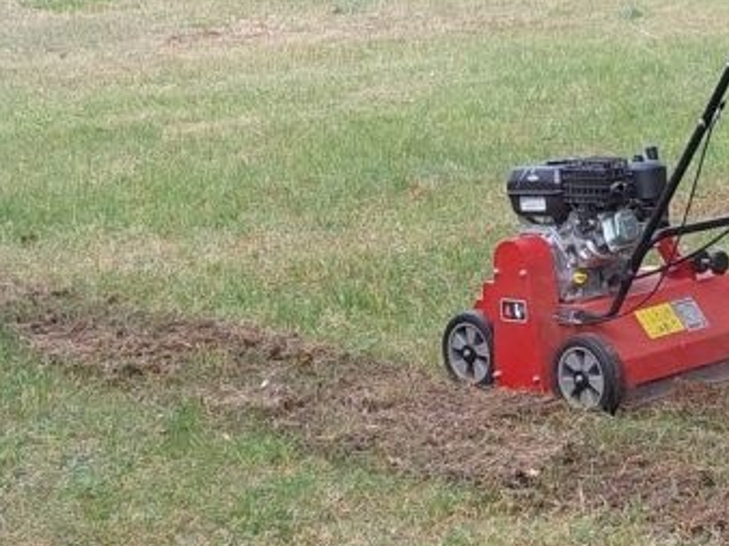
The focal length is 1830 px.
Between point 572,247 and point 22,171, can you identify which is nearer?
point 572,247

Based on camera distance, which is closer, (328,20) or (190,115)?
(190,115)

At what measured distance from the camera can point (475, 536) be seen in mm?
4711

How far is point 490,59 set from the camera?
12209 mm

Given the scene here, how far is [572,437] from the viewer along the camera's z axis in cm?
531

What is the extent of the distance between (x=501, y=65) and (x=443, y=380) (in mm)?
6205

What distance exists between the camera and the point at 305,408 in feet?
18.9

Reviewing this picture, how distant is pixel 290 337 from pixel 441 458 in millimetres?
1395

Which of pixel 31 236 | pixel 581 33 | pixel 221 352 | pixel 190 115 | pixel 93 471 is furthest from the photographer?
pixel 581 33

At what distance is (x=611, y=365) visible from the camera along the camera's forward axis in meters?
5.42

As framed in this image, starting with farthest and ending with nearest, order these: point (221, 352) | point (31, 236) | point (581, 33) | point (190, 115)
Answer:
point (581, 33), point (190, 115), point (31, 236), point (221, 352)

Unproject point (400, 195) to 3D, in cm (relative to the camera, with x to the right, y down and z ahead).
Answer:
(17, -36, 850)

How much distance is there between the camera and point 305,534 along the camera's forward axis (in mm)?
4799

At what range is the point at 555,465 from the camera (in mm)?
5128

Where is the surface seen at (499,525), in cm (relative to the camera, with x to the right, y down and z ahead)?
(35, 65, 477)

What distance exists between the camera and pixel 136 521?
495cm

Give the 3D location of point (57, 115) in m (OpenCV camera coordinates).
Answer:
(-1.84, -0.95, 11.03)

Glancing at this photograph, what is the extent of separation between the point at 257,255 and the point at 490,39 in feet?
19.4

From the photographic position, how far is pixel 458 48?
42.1 ft

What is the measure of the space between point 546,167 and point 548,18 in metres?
8.66

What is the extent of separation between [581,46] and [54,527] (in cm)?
820

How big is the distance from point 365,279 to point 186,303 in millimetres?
698
